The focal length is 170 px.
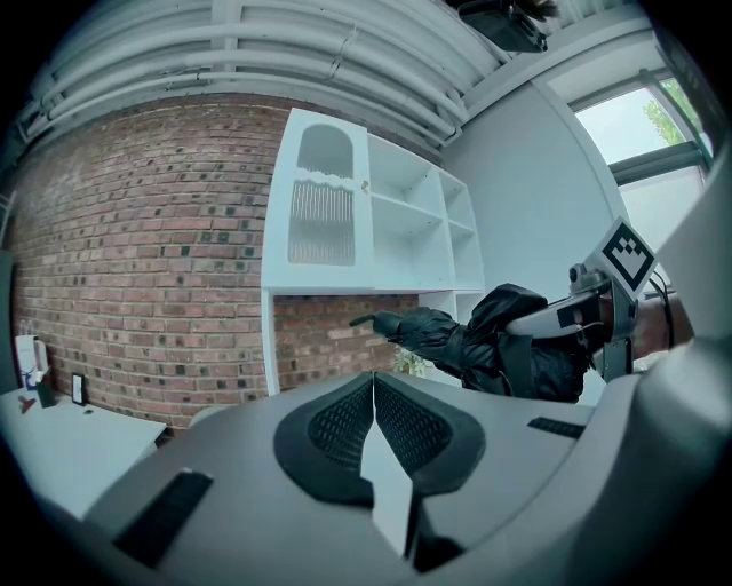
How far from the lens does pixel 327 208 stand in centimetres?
46.2

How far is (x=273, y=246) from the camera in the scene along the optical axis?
15.00 inches

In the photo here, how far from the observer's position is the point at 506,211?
3.234 ft

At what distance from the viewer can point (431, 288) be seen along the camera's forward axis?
25.67 inches

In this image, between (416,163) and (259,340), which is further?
(416,163)

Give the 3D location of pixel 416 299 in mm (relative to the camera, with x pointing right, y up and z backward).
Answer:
(272, -70, -1008)

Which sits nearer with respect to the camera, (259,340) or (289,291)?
(289,291)

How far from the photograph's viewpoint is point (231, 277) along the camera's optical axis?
574 millimetres

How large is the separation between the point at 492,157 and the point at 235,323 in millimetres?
1931

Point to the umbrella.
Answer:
(479, 339)

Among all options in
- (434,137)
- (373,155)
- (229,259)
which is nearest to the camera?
(229,259)

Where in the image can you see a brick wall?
(137, 252)

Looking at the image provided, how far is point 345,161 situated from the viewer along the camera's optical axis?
0.503m

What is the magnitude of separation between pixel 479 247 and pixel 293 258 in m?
0.968

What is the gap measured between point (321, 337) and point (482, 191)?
1.508m

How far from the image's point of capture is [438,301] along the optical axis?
786 mm

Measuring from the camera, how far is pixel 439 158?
1401 millimetres

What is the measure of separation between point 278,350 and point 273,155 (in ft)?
3.061

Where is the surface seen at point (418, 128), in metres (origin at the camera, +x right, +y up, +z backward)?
(0.371, 1.259, -1.059)
